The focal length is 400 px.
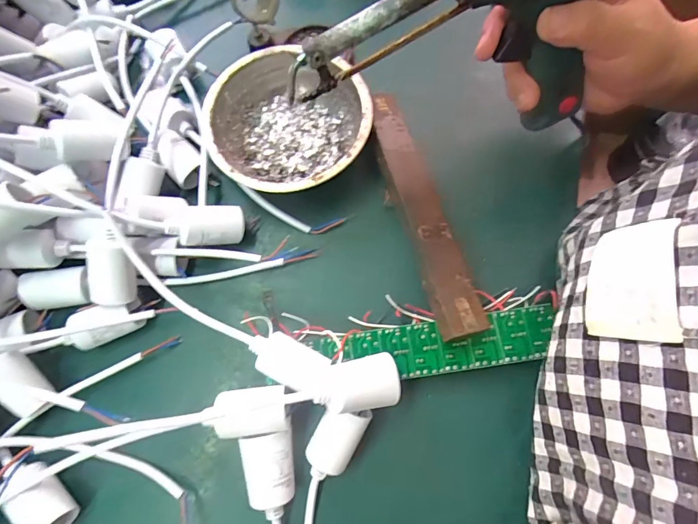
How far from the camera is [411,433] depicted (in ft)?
0.904

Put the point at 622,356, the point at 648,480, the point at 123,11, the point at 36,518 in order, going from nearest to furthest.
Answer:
the point at 648,480
the point at 622,356
the point at 36,518
the point at 123,11

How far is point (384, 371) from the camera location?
252 millimetres

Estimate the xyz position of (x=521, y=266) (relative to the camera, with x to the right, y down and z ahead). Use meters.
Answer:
(0.131, 0.004, 0.303)

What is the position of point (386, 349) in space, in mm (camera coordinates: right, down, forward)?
(26, 61, 279)

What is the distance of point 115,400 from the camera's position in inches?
11.19

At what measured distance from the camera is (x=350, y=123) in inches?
13.15

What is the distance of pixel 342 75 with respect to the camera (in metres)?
0.225

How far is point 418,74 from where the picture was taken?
13.97 inches

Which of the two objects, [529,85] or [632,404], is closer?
[632,404]

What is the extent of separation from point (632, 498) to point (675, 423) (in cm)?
3.9

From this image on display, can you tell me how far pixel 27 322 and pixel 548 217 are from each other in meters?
0.408

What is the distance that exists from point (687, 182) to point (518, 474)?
0.195 metres

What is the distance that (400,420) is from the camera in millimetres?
279

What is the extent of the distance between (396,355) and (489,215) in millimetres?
138

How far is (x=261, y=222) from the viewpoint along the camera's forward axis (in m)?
0.326

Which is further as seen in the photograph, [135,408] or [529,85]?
[135,408]

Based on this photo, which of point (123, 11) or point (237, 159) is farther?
point (123, 11)

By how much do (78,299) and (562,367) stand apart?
0.328m

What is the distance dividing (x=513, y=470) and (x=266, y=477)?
0.520ft

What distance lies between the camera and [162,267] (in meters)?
0.299

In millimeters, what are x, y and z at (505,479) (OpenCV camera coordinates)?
(101, 141, 258)

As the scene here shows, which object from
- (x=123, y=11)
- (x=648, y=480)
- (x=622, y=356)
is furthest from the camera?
(x=123, y=11)
